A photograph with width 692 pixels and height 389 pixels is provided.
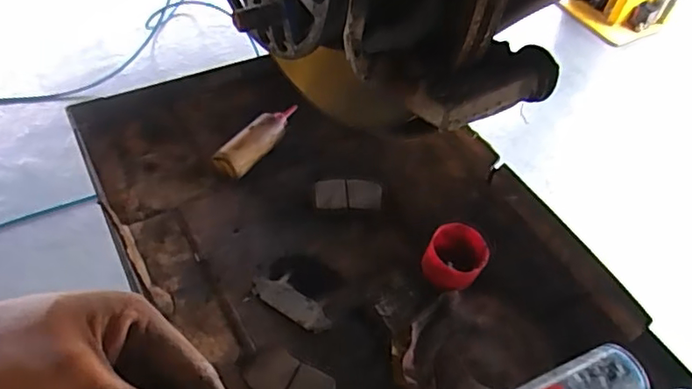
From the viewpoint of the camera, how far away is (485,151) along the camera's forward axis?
0.737m

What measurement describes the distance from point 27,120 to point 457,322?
5.339 feet

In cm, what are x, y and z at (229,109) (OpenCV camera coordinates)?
(-16.0, -11.6, 78.5)

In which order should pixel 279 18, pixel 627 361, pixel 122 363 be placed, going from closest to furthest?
1. pixel 122 363
2. pixel 279 18
3. pixel 627 361

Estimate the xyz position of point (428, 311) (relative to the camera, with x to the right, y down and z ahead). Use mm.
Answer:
(90, 127, 623)

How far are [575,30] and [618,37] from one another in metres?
0.173

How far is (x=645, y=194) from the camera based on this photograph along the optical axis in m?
1.961

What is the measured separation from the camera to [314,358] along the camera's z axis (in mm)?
590

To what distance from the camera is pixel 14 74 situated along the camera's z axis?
1845mm

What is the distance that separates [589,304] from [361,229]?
10.60 inches

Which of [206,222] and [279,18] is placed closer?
[279,18]

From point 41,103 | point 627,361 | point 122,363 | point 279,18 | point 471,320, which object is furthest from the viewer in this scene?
point 41,103

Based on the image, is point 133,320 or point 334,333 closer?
point 133,320

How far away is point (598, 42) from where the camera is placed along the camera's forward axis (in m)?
2.146

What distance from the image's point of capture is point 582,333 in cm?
63.2

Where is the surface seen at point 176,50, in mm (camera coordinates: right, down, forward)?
(-608, -517, 2056)

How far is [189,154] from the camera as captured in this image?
0.738 metres

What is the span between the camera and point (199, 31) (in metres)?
2.044

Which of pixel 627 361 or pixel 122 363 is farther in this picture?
pixel 627 361

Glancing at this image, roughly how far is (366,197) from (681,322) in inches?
61.33

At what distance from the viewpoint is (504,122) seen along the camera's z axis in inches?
74.96

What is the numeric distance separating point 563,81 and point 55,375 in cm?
190.6

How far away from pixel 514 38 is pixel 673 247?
0.904 m
